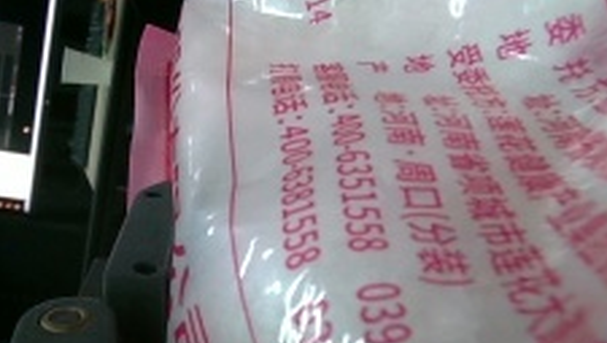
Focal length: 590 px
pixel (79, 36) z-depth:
159 cm
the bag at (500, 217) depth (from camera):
8 cm
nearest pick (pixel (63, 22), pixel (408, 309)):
pixel (408, 309)
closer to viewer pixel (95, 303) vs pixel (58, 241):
pixel (95, 303)
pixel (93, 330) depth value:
7 cm
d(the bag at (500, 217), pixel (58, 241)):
180 cm
